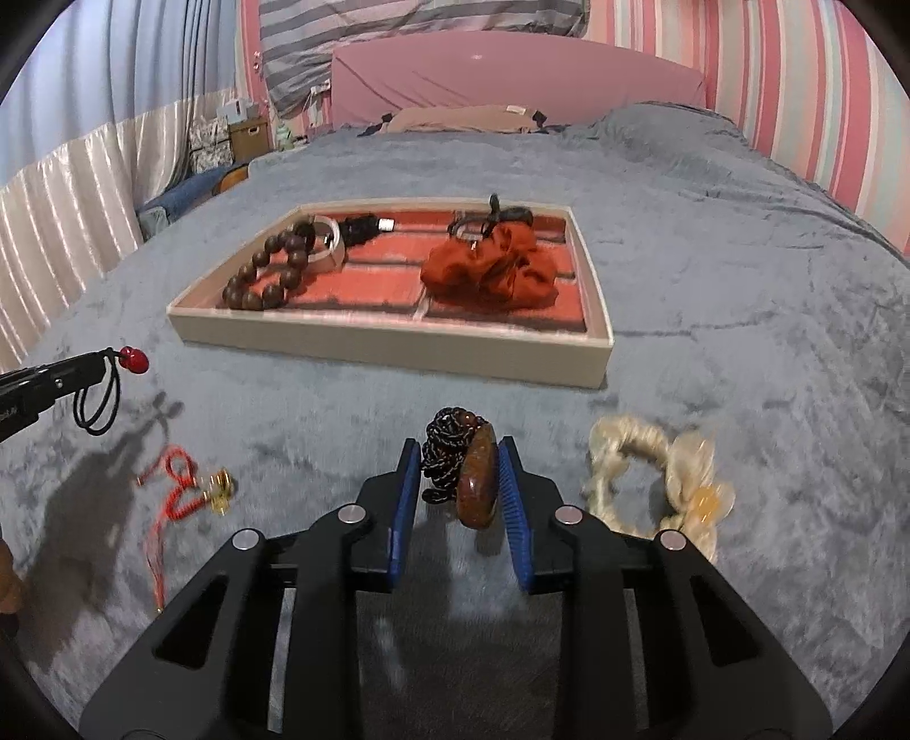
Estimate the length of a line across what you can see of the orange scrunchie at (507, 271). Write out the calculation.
True size ≈ 9.7 cm
Edge pixels: (424, 262), (556, 266)
Size in the image = sqrt((556 - 424)^2 + (266 - 262)^2) = 132 px
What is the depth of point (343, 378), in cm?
20.3
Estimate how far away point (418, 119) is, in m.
1.31
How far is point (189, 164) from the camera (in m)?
1.35
